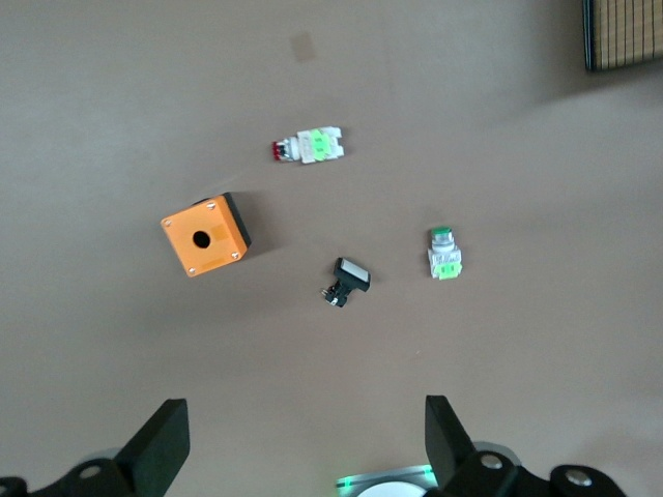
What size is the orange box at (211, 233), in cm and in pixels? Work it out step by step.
Actual size ~ 8.6 cm
Opposite edges: (175, 250), (241, 220)
Size in pixels = sqrt((241 - 175)**2 + (250 - 220)**2) = 72 px
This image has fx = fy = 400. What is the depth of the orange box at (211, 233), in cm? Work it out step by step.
Depth = focal length * actual size / size in pixels = 400 * 8.6 / 72 = 47.8 cm
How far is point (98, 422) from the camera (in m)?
0.625
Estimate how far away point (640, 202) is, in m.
0.516
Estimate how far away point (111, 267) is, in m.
0.547
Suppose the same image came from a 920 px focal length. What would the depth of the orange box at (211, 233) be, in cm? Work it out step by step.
Depth = focal length * actual size / size in pixels = 920 * 8.6 / 72 = 109.9 cm
